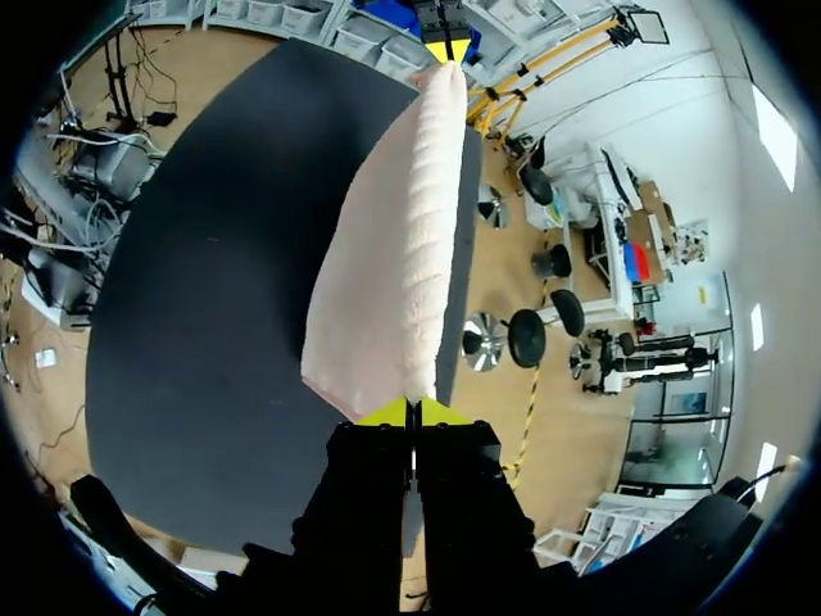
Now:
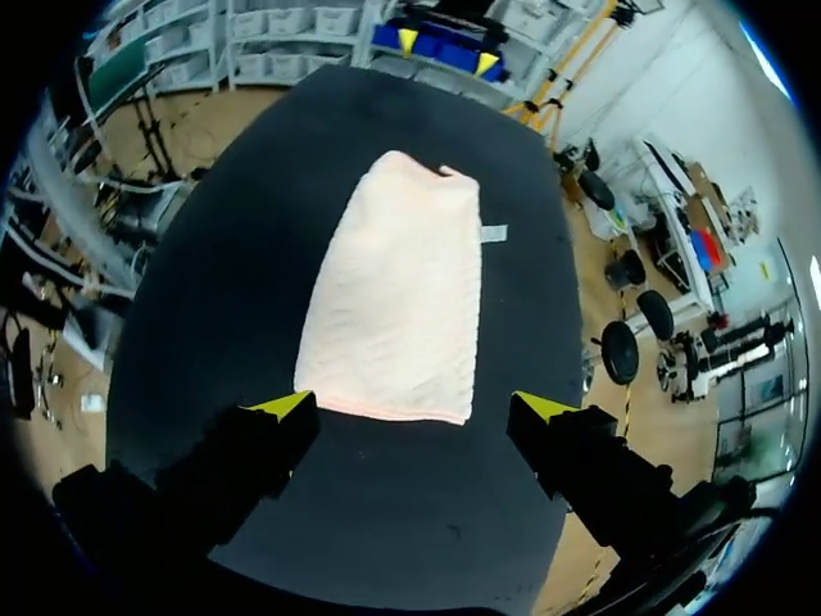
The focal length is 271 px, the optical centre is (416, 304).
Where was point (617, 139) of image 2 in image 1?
[577, 140]
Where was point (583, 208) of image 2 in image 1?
[521, 196]
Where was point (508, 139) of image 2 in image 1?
hidden
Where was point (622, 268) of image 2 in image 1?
[549, 260]
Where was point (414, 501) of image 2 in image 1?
[315, 443]
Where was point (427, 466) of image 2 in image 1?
[324, 418]
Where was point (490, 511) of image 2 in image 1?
hidden
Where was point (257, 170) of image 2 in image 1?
[208, 163]
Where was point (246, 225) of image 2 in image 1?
[197, 220]
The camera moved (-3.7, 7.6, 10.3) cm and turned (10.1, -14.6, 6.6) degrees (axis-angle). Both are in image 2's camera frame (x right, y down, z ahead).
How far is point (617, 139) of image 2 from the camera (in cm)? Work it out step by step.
Same point in image 1: (577, 140)
Lens distortion: too large to triangulate
Depth by eye ~ 144.3 cm
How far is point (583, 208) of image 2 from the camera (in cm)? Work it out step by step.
Same point in image 1: (521, 196)
Lens distortion: too large to triangulate
Depth by eye ~ 167.1 cm
